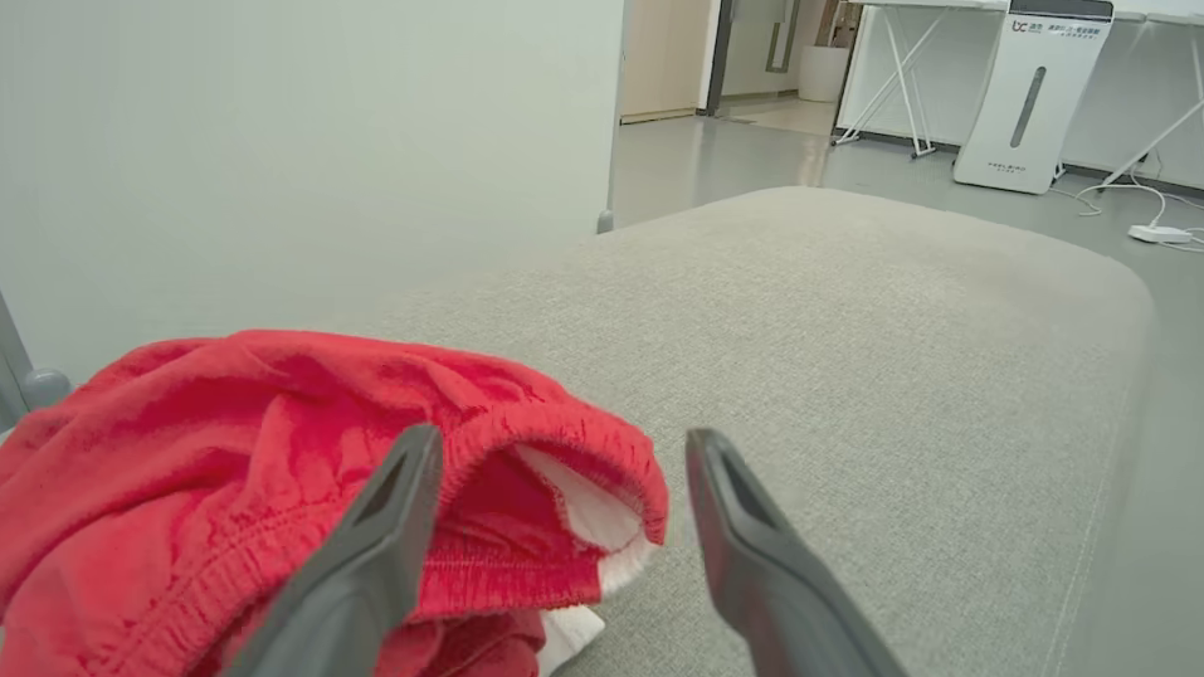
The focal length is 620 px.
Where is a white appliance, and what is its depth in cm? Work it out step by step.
Location: (1054, 28)
Endpoints: (988, 76), (1075, 106)
Size in the image = sqrt((1075 - 988)^2 + (106 - 76)^2) = 92 px
Physical size ≈ 32.1 cm
Depth = focal length * physical size / size in the image = 620 * 32.1 / 92 = 216.3 cm
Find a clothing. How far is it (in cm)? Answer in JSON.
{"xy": [37, 642], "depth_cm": 14.0}
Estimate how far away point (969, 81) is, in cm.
268.7
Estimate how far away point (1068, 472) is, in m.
0.33
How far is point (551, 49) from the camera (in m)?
0.95
